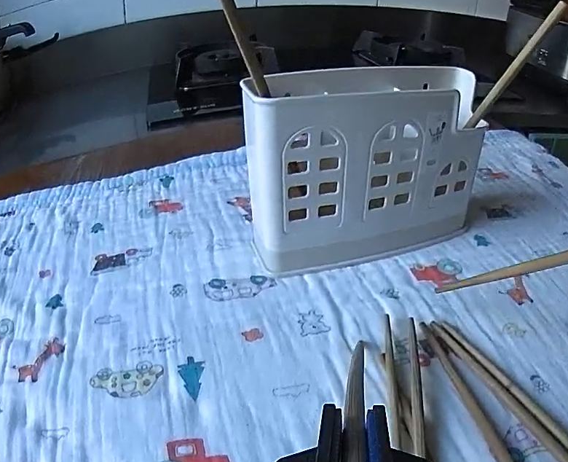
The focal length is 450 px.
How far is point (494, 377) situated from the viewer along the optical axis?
25.5 centimetres

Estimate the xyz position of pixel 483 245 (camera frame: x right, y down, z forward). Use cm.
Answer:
(18.0, 1.0, 37.9)

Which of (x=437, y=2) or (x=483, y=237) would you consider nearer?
(x=483, y=237)

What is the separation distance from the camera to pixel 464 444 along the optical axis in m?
0.219

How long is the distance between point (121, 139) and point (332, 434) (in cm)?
64.0

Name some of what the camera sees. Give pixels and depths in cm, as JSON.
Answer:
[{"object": "cloth", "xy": [60, 418], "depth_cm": 24.6}]

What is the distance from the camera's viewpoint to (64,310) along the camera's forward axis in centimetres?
33.0

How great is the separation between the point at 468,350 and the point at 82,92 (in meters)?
0.945

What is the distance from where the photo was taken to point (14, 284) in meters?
0.363

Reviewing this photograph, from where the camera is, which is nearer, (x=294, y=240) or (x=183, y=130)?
(x=294, y=240)

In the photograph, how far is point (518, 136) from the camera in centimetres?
60.3

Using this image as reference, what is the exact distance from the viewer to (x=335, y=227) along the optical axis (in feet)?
1.118

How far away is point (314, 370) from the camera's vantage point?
0.272m

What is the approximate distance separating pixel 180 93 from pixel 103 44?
1.222 ft

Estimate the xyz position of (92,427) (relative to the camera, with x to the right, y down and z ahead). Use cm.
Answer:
(-12.4, 11.4, 24.1)

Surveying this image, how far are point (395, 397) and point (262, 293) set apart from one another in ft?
0.434

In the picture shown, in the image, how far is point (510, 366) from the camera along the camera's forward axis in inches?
10.34
